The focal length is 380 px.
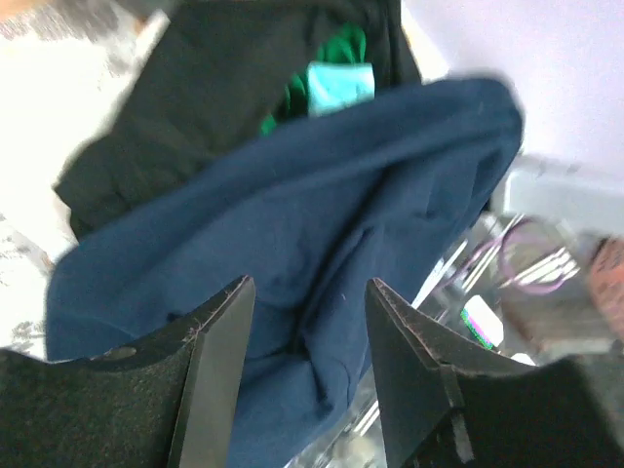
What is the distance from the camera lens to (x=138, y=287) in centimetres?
22.8

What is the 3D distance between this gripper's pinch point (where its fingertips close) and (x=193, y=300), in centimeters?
11.2

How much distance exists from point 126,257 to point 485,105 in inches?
11.88

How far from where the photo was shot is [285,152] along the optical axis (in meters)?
0.273

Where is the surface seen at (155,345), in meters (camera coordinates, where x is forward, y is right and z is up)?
(0.082, -0.035, -0.024)

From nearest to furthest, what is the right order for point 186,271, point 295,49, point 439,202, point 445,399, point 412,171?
point 445,399, point 186,271, point 295,49, point 412,171, point 439,202

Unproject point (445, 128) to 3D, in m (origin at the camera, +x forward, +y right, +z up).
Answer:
(0.301, 0.104, 0.085)

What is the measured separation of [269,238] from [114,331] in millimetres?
115

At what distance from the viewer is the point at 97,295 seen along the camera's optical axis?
23.5cm

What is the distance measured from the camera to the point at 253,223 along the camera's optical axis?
25.3 cm

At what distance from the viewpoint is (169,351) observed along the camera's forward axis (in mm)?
78

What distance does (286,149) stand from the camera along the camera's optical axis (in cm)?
27.4

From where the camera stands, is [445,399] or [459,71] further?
[459,71]

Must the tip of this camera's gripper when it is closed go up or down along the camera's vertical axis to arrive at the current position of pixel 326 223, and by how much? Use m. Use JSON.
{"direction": "up", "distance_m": 0.027}

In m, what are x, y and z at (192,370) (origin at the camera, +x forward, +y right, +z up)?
(0.080, -0.026, -0.029)

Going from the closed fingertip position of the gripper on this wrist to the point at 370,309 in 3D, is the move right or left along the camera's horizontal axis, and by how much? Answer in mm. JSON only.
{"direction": "right", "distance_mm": 25}

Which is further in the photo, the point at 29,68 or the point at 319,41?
the point at 29,68

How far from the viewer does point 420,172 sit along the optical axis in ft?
0.987

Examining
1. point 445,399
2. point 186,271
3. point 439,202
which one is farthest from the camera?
point 439,202

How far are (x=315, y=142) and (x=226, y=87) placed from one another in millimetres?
72

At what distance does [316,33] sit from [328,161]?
3.49 inches

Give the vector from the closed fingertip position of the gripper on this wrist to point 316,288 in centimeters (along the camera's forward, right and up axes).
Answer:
(14.5, 0.6, -2.2)

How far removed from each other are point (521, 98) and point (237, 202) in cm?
61.2

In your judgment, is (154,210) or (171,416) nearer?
(171,416)

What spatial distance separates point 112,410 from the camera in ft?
0.174

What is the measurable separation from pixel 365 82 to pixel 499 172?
0.561ft

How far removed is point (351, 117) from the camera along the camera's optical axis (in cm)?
29.0
